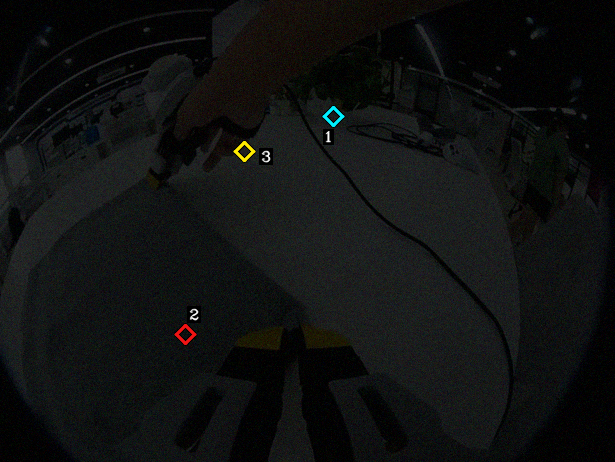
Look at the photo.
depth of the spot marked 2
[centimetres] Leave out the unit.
10.5
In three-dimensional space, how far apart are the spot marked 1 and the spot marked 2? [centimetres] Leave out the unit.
70.1
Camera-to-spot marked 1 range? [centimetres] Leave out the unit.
59.9
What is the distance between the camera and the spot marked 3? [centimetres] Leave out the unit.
36.4
